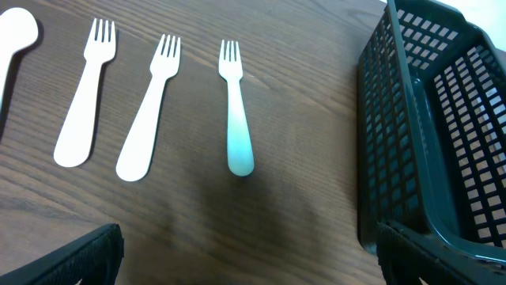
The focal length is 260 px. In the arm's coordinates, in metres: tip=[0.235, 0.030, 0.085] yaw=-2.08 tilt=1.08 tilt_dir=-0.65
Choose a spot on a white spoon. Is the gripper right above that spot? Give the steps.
White spoon: pixel (18, 24)
Spot straight below the gripper: (215, 272)
Offset right in the picture ≈ -0.202 m
Offset up in the picture ≈ 0.195 m
Picture right, in the arm's axes = (cos(yaw), sin(yaw)) = (cos(-2.08), sin(-2.08)) = (-0.487, -0.873)
Picture up, in the arm's axes = (-sin(yaw), cos(yaw)) = (0.873, -0.487)
Move = offset right × picture right + offset up × picture up = -0.202 × (-0.487, -0.873) + 0.195 × (0.873, -0.487) = (0.269, 0.081) m
Goal = tip + move = (0.235, 0.030) + (0.269, 0.081) = (0.504, 0.111) m
Distance to move = √(0.269² + 0.081²) = 0.281 m
Lined up (within 0.02 m)? 0.281 ≥ 0.02, so no
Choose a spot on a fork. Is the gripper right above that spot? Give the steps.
Fork: pixel (73, 147)
Spot straight below the gripper: (215, 272)
Offset right in the picture ≈ -0.115 m
Offset up in the picture ≈ 0.079 m
Picture right, in the arm's axes = (cos(yaw), sin(yaw)) = (cos(-2.08), sin(-2.08)) = (-0.487, -0.873)
Picture up, in the arm's axes = (-sin(yaw), cos(yaw)) = (0.873, -0.487)
Move = offset right × picture right + offset up × picture up = -0.115 × (-0.487, -0.873) + 0.079 × (0.873, -0.487) = (0.125, 0.062) m
Goal = tip + move = (0.235, 0.030) + (0.125, 0.062) = (0.360, 0.092) m
Distance to move = √(0.125² + 0.062²) = 0.140 m
Lined up (within 0.02 m)? 0.140 ≥ 0.02, so no
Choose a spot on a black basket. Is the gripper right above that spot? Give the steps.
Black basket: pixel (432, 78)
Spot straight below the gripper: (215, 272)
Offset right in the picture ≈ 0.263 m
Offset up in the picture ≈ 0.240 m
Picture right, in the arm's axes = (cos(yaw), sin(yaw)) = (cos(-2.08), sin(-2.08)) = (-0.487, -0.873)
Picture up, in the arm's axes = (-sin(yaw), cos(yaw)) = (0.873, -0.487)
Move = offset right × picture right + offset up × picture up = 0.263 × (-0.487, -0.873) + 0.240 × (0.873, -0.487) = (0.081, -0.346) m
Goal = tip + move = (0.235, 0.030) + (0.081, -0.346) = (0.316, -0.316) m
Distance to move = √(0.081² + (-0.346)²) = 0.355 m
Lined up (within 0.02 m)? 0.355 ≥ 0.02, so no
